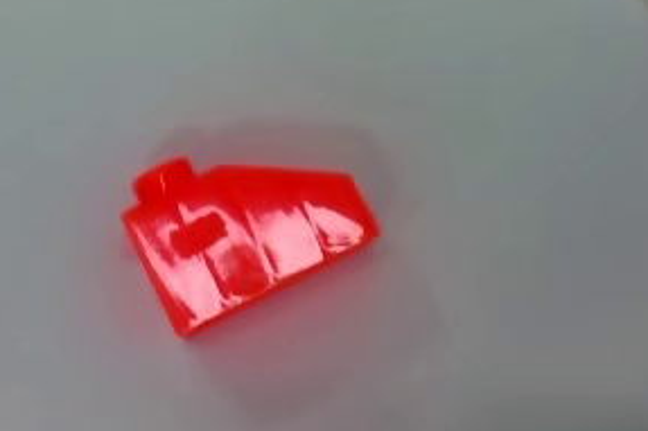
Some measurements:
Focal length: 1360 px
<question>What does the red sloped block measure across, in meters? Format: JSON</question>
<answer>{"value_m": 0.020}</answer>
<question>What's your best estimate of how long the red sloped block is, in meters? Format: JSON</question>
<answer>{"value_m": 0.030}</answer>
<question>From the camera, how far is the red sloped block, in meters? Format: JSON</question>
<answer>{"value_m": 0.194}</answer>
